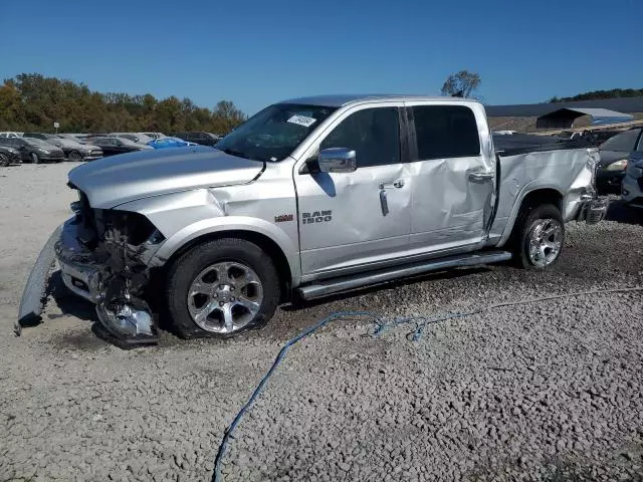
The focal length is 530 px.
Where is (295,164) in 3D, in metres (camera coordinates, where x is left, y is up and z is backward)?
(0.20, 0.61, -4.24)

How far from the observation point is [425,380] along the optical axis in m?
3.61

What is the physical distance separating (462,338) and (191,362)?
6.92 feet

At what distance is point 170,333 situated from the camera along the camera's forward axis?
423cm

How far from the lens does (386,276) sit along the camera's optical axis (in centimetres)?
475

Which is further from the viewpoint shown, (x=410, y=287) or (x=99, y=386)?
(x=410, y=287)

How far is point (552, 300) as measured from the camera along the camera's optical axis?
16.8 ft

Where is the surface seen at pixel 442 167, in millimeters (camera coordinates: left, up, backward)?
(-1126, 687, -4949)

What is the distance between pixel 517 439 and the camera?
2.97 m

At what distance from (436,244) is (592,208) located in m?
2.40

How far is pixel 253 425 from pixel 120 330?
1.45 meters

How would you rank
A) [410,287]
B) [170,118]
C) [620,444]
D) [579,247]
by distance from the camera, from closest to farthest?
1. [620,444]
2. [410,287]
3. [579,247]
4. [170,118]

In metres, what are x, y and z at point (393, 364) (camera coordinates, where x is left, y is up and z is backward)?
(-0.52, -0.89, -3.83)

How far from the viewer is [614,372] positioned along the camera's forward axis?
3.74 metres

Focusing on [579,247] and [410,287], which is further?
[579,247]

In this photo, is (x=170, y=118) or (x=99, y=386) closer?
(x=99, y=386)

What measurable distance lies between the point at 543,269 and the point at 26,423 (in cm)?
525

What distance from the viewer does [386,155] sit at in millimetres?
4691

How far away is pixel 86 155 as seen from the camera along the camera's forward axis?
3147 centimetres

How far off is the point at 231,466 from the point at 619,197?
1113cm

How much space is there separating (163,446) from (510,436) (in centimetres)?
193

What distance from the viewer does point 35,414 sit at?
3.15 metres

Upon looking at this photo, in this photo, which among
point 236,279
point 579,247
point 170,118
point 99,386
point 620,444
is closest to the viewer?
point 620,444
